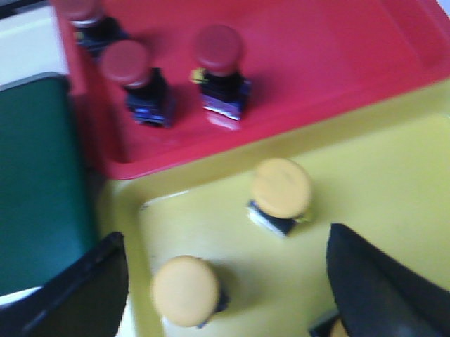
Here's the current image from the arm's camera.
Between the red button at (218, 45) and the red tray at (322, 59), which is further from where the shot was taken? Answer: red tray
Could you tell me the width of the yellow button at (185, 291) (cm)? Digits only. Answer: 3.8
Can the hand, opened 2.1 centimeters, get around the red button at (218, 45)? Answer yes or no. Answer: No
